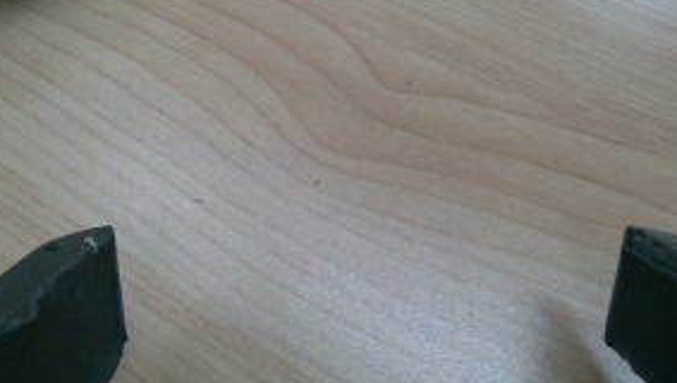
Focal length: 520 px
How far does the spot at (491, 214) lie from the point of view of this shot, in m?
0.121
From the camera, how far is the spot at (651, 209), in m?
0.122
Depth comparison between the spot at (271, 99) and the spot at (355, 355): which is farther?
spot at (271, 99)
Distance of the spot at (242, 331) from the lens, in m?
0.107
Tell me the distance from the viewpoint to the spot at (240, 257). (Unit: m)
0.116
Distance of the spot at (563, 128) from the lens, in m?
0.133
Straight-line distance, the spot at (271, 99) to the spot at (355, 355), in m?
0.070
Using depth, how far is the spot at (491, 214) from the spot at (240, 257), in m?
0.058
